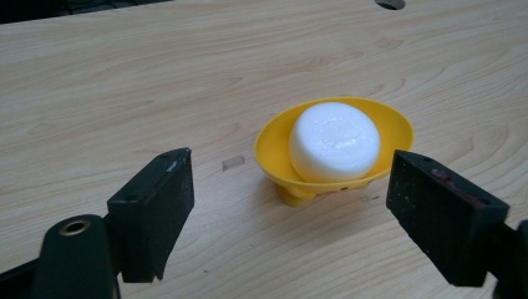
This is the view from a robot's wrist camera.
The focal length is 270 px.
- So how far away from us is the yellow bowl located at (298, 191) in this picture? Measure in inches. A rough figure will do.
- 7 in.
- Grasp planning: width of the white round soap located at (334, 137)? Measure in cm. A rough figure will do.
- 6 cm.
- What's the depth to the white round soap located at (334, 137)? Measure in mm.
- 192 mm.
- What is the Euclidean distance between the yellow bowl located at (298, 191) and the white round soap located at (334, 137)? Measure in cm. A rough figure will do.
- 5 cm.
